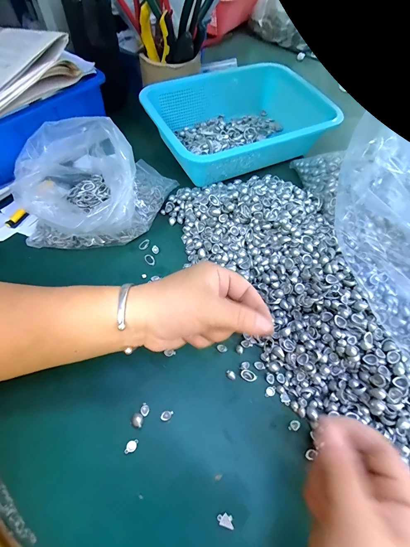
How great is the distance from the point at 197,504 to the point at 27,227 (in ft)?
1.182

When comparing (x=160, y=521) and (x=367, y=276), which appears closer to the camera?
(x=160, y=521)

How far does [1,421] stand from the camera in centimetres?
25.1

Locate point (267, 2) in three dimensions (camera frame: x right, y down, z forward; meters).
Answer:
(0.144, -0.623, 0.647)

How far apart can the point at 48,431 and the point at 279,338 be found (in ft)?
0.765

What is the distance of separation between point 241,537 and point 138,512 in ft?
0.270

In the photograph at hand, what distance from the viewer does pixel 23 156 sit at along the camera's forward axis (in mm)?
320

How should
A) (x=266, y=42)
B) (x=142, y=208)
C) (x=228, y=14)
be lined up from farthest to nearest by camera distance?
(x=266, y=42), (x=228, y=14), (x=142, y=208)

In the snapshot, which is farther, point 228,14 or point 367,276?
point 228,14

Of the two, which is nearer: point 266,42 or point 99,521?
point 99,521

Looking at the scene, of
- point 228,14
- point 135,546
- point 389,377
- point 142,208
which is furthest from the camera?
point 228,14

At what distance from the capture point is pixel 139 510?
0.735 feet

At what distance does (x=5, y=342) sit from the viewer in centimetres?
21.0

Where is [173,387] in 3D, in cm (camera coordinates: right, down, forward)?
(-3.0, 11.0, 27.2)

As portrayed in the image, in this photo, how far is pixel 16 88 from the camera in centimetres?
32.2

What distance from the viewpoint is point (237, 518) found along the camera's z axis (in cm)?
22.3

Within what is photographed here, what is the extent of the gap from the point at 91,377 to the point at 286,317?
20.7cm

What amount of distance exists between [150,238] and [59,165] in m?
0.146

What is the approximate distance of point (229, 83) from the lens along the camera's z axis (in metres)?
0.469

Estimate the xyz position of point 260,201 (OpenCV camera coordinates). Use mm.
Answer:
(69, -90, 351)

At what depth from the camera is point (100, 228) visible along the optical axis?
0.302 meters

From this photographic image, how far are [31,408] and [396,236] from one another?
0.419 metres

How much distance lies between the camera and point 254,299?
0.774 feet
